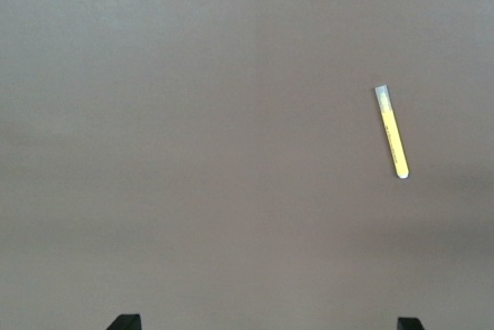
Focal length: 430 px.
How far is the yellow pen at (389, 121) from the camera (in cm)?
60.2
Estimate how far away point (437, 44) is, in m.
0.57
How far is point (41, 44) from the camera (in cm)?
56.9
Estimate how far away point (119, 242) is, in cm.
63.8
